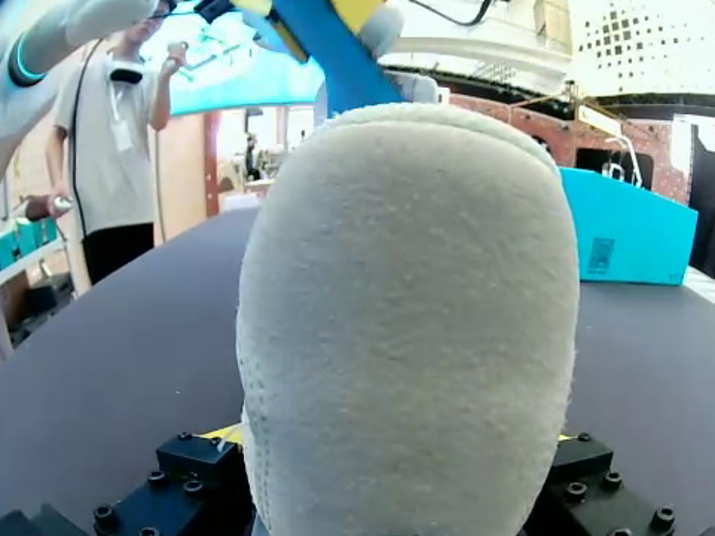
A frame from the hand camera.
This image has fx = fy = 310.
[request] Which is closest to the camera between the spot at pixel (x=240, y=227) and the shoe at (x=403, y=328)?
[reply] The shoe at (x=403, y=328).
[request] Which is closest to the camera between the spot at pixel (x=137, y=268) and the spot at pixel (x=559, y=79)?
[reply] The spot at pixel (x=137, y=268).
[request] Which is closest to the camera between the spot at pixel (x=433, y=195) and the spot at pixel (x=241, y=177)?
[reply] The spot at pixel (x=433, y=195).
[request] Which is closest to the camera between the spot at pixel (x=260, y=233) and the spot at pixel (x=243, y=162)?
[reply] The spot at pixel (x=260, y=233).
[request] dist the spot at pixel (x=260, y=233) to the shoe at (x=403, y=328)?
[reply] 3.1 cm.
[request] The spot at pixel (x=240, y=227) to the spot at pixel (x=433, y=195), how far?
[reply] 61.3 cm.
